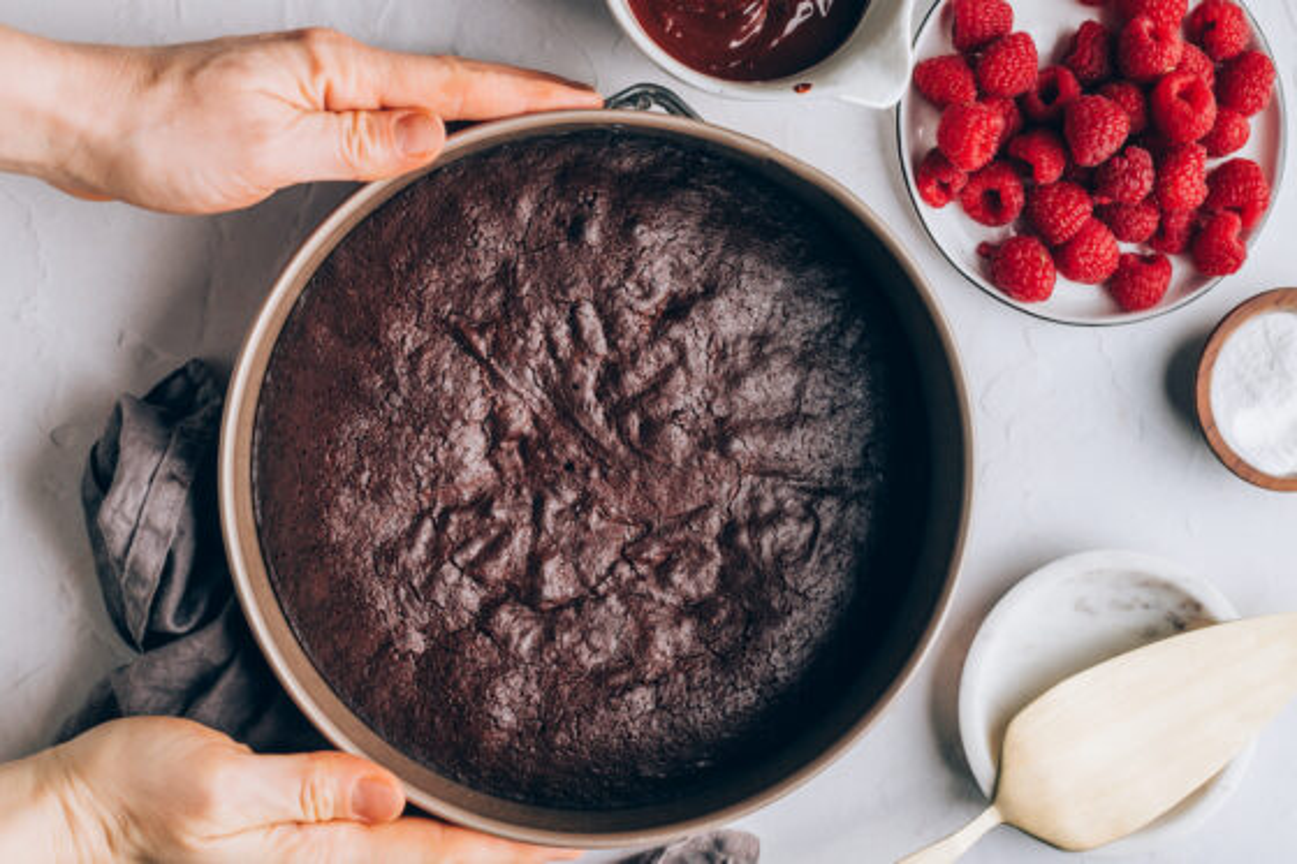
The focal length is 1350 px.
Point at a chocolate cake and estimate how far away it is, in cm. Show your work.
Location: (589, 469)
Edges: (408, 751), (770, 181)
Size in pixels = √((770 - 408)² + (751 - 181)²) = 675 px
Real size ≈ 21.8 cm
Distance = focal length × real size / size in pixels = 1350 × 21.8 / 675 = 43.6 cm
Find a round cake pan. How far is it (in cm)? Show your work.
Location: (818, 728)
Edges: (248, 617), (964, 422)
Size in pixels = √((964 - 248)² + (617 - 422)²) = 742 px
Real size ≈ 23.7 cm
Distance = focal length × real size / size in pixels = 1350 × 23.7 / 742 = 43.1 cm
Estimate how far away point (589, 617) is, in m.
0.437
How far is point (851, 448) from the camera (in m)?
0.447
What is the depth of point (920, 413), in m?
0.453
